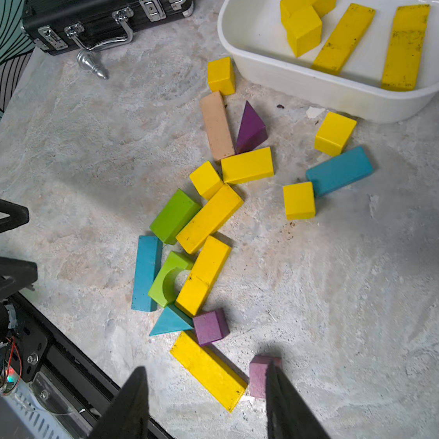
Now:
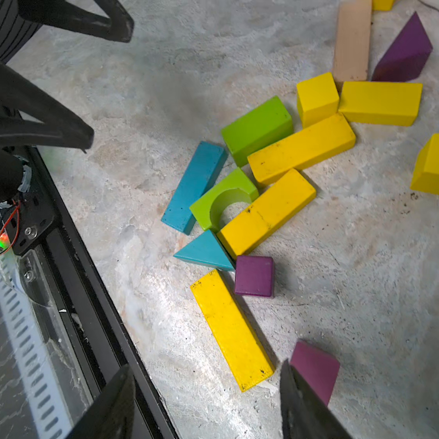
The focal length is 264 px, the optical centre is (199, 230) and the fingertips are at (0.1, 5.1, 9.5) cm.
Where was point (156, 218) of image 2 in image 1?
[127, 306]
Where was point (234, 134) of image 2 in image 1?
[160, 225]
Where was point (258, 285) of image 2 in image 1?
[213, 334]
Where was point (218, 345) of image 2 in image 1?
[204, 386]
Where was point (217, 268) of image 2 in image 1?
[183, 330]
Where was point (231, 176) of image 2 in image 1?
[169, 259]
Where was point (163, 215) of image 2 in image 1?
[132, 303]
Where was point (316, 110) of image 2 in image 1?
[209, 190]
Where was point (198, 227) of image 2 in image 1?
[159, 306]
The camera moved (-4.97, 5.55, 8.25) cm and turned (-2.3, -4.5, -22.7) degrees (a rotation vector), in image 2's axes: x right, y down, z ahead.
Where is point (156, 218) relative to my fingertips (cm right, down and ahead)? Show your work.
In image 1: (127, 306)
Lens distortion: small, but non-square pixels can throw off triangulation
Estimated depth ≈ 29.0 cm
Right of the camera = (x − centre x) × depth / focal length = (156 − 199) × 29.0 / 264 = -4.7 cm
Down from the camera = (y − centre y) × depth / focal length = (218 − 230) × 29.0 / 264 = -1.3 cm
Offset = (right, down, depth) − fingertips = (-4.7, -1.3, 29.0) − (0.1, 5.1, 9.5) = (-4.8, -6.4, 19.5) cm
Between the fingers? no
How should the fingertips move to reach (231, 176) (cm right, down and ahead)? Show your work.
In image 1: (169, 259)
Lens distortion: small, but non-square pixels can throw off triangulation
Estimated depth ≈ 24.4 cm
Right of the camera ≈ 3.0 cm
Down from the camera ≈ -4.7 cm
Offset = (right, down, depth) − fingertips = (3.0, -4.7, 24.4) − (0.1, 5.1, 9.5) = (2.9, -9.8, 14.9) cm
Between the fingers? no
